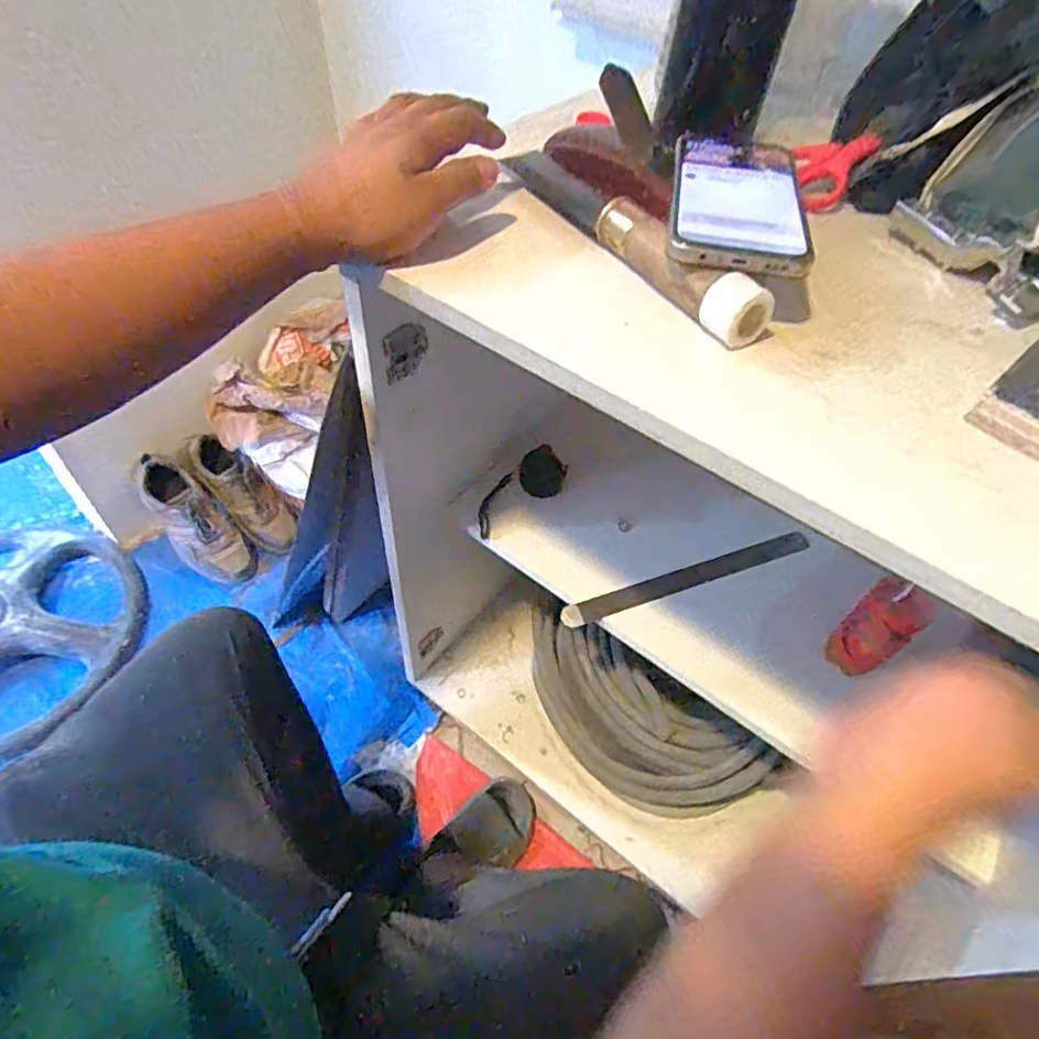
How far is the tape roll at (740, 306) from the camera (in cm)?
35.0
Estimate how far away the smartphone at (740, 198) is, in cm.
39.2
